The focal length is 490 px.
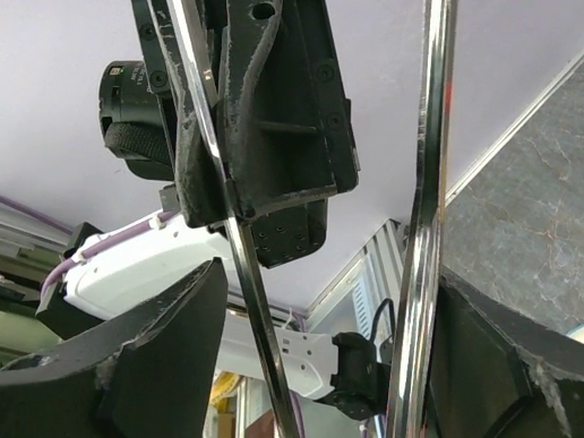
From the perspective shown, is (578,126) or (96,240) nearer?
(96,240)

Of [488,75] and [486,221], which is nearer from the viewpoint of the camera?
[486,221]

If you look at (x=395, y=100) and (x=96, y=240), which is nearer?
(x=96, y=240)

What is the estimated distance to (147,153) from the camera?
11.02 inches

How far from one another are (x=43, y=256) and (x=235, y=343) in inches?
18.94

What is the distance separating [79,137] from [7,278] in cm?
29.0

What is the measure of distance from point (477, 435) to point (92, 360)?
0.07 metres

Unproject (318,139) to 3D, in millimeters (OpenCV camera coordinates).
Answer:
(10, -29, 180)

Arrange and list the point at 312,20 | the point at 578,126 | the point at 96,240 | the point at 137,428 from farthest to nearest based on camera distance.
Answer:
1. the point at 578,126
2. the point at 96,240
3. the point at 312,20
4. the point at 137,428

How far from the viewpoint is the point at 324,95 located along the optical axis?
183 millimetres

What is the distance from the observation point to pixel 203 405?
12.0 centimetres

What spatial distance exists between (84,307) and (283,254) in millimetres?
196

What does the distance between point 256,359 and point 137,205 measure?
0.39m

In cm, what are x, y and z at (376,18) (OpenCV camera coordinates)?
(11.0, -26.0, 62.6)

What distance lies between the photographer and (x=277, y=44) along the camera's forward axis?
179 mm

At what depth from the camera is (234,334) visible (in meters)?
0.52

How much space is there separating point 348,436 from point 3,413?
74.6 cm

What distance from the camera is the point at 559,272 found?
0.51 meters

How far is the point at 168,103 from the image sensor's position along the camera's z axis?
0.661ft

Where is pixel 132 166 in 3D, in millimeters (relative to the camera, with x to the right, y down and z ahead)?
(-95, -31, 300)

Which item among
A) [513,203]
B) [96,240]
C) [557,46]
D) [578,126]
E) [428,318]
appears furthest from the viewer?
[557,46]

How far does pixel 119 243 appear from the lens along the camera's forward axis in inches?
15.78

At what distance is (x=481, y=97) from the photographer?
27.53 inches
